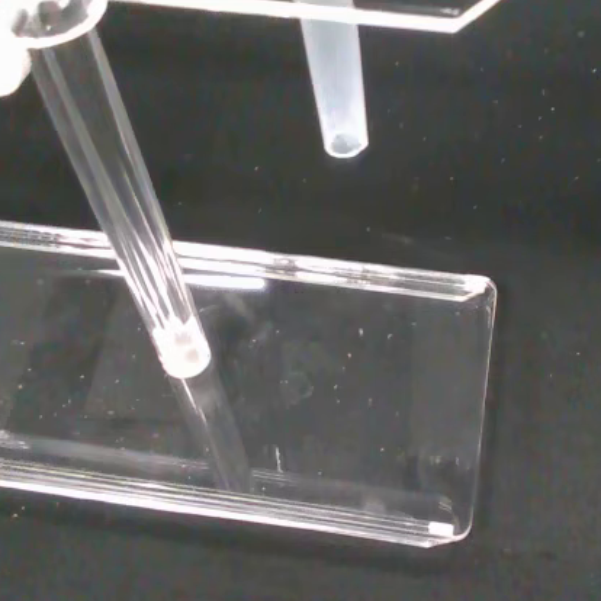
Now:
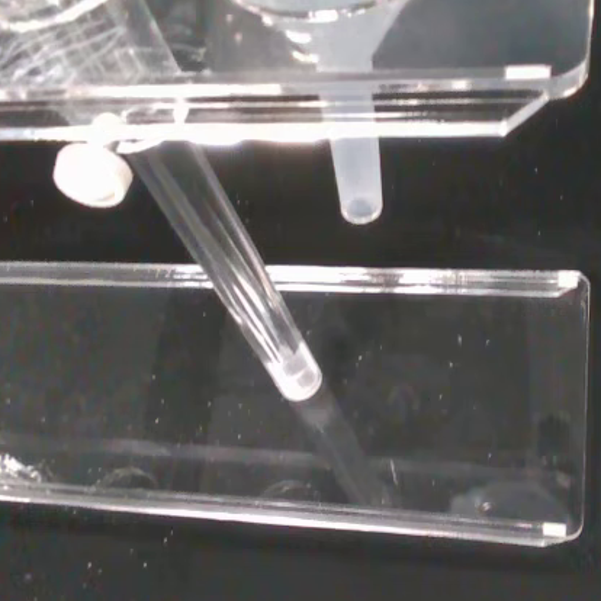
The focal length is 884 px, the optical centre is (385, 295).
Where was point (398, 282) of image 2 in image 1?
[301, 270]
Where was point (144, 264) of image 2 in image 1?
[25, 225]
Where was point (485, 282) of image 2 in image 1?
[391, 279]
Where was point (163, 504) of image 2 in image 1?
[16, 476]
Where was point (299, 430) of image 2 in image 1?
[179, 410]
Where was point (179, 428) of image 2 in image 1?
[45, 399]
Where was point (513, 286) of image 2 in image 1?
[419, 286]
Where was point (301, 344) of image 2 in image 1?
[192, 317]
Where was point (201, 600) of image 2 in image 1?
[47, 583]
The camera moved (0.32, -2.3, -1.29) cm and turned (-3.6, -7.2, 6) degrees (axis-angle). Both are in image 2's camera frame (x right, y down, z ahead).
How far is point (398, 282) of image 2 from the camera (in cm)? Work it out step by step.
Match in image 1: (301, 270)
Lens distortion: small
With the camera's turn undone = (301, 270) rotated by (3.6, 7.2, -6) degrees = (407, 218)
Parallax in y = 218 - 282 = -64 px
Pixels from centre = 218 - 295 = -77 px
Depth = (focal length · move down - pixels from centre · move ahead) / parallax = (884 · (-2.3) - (-77) · (-1.29)) / (-64) = (-2033.2 - 99.33) / (-64) = -2132.53 / (-64) = 33.3 cm
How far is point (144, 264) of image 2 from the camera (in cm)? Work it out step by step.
Match in image 1: (25, 225)
Lens distortion: small
With the camera's turn undone = (25, 225) rotated by (3.6, 7.2, -6) degrees = (139, 204)
Parallax in y = 204 - 264 = -60 px
Pixels from centre = 204 - 295 = -91 px
Depth = (focal length · move down - pixels from centre · move ahead) / parallax = (884 · (-2.3) - (-91) · (-1.29)) / (-60) = (-2033.2 - 117.39) / (-60) = -2150.59 / (-60) = 35.8 cm
